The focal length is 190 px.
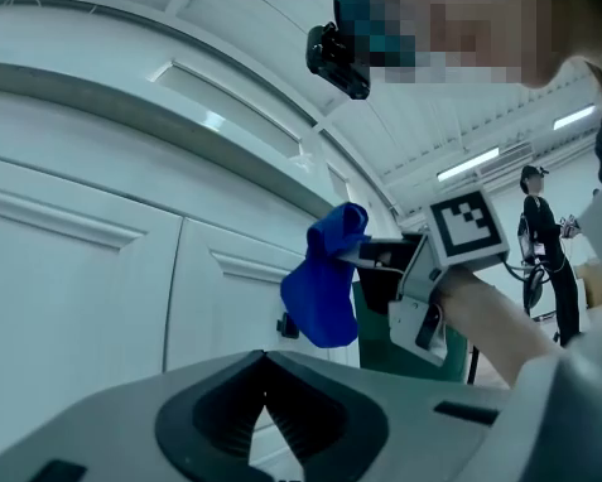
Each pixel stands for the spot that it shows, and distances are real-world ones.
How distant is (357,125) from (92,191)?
10.309ft

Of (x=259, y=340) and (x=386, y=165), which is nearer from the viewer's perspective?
(x=259, y=340)

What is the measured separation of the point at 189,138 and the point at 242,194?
10.1cm

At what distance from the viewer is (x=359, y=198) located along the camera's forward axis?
3.092 metres

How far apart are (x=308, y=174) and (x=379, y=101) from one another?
280.6 centimetres

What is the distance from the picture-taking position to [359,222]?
0.232 meters

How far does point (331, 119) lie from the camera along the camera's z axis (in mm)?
2293

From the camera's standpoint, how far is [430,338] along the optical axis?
163mm

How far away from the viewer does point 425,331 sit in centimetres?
16.7

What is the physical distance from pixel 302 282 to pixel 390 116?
10.471ft

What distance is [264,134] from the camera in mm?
1785

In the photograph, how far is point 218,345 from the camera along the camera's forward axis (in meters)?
0.156

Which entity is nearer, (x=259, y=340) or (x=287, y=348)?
(x=259, y=340)

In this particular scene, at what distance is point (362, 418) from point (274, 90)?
2.611 m

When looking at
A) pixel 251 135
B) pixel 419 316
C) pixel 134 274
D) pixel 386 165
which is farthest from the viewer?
pixel 386 165

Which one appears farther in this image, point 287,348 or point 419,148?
point 419,148

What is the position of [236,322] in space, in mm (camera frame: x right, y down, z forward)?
(-67, 88, 183)

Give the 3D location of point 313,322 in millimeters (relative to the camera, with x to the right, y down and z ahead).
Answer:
(16, 89, 199)

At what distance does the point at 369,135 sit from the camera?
276.0 cm

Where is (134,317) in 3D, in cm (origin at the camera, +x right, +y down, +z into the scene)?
(-13.1, 6.0, 10.7)

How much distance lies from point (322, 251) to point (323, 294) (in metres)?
0.049

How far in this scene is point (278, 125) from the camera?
207.1 cm

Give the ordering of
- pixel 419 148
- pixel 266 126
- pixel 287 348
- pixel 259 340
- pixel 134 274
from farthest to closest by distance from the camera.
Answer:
pixel 419 148, pixel 266 126, pixel 287 348, pixel 259 340, pixel 134 274
